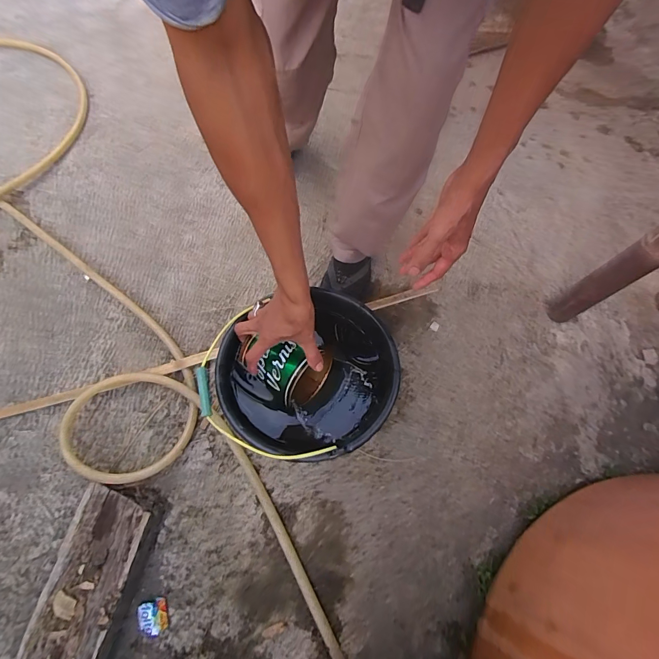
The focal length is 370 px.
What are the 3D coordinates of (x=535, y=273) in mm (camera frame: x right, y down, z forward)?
(503, -136, 891)

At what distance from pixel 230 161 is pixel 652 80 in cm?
164.8

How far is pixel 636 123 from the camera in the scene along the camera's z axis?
1.142m

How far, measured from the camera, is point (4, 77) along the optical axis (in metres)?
1.074

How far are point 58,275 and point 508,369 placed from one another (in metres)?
1.027

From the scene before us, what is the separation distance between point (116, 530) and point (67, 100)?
45.84 inches

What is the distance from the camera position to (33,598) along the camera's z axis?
58.6cm

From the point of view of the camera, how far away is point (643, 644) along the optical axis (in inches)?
14.21

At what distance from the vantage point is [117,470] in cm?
67.0

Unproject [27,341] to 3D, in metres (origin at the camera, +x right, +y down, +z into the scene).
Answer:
(-0.631, 0.025, 0.765)

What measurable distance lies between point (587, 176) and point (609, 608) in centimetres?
106.2

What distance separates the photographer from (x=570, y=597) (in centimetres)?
45.5

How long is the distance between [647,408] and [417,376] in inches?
19.42

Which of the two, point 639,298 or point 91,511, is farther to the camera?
point 639,298

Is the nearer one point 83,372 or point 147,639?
point 147,639

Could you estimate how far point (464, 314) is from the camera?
84.7cm

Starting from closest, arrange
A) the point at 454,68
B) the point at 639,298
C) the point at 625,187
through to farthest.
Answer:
the point at 454,68 < the point at 639,298 < the point at 625,187

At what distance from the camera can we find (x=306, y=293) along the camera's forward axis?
1.525 feet

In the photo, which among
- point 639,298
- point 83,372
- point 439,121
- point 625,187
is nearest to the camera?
point 439,121

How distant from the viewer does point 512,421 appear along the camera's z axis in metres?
0.746

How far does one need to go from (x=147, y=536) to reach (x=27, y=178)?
3.019 feet

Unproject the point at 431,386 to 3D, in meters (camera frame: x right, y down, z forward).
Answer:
(0.213, 0.119, 0.765)

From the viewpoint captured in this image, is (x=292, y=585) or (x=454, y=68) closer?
(x=454, y=68)
